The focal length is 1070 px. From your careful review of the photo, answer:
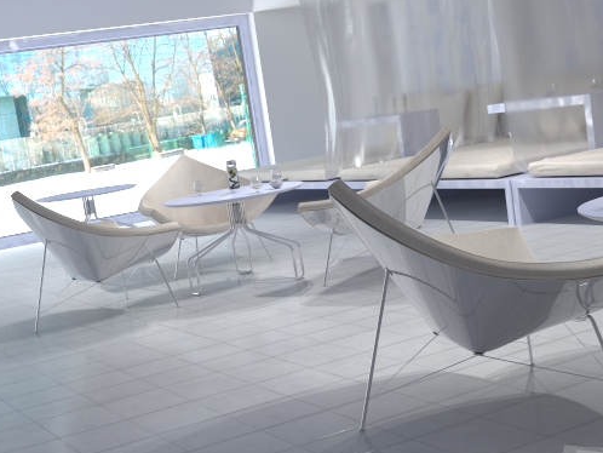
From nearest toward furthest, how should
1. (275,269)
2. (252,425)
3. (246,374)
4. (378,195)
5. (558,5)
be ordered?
1. (252,425)
2. (246,374)
3. (378,195)
4. (275,269)
5. (558,5)

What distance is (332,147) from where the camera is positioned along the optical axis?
8903mm

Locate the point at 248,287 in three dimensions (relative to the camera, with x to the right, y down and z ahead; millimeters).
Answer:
(-301, 349, 6108)

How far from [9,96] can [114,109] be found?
4.14 feet

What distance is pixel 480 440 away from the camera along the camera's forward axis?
9.83 feet

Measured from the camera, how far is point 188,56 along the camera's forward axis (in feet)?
43.2

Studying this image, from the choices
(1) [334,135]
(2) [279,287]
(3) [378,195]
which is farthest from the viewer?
(1) [334,135]

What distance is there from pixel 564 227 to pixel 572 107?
99cm

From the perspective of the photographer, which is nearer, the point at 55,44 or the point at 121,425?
the point at 121,425

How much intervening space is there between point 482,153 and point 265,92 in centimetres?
410

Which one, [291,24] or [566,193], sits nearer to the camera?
[566,193]

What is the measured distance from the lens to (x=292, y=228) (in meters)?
8.66

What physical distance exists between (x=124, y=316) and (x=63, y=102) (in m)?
7.16

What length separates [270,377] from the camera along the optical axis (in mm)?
4018

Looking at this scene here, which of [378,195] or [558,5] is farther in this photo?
[558,5]

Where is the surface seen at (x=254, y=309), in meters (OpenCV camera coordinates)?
(-0.24, 0.42, 5.42)

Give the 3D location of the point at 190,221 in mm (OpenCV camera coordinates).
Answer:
(-752, -36, 7258)

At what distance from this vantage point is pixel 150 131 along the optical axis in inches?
510

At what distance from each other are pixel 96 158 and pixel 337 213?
753 centimetres

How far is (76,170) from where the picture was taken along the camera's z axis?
1251 centimetres

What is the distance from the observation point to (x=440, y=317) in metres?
3.12

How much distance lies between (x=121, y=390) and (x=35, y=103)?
28.5ft

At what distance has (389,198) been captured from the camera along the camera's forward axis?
18.2 ft
